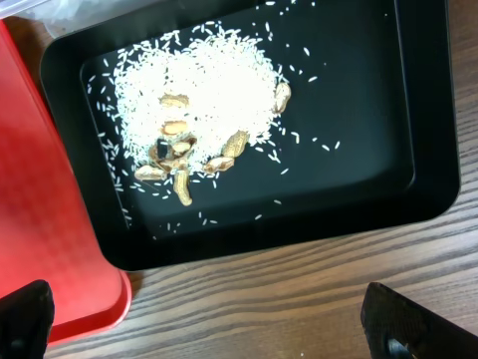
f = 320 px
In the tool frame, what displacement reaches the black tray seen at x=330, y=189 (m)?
Right: 0.100 m, down: 0.047 m and forward: 0.167 m.
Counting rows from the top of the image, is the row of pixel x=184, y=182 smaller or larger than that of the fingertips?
Smaller.
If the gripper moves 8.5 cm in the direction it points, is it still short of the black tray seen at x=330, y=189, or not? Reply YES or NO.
YES.
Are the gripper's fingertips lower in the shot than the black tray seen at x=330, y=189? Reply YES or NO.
YES.
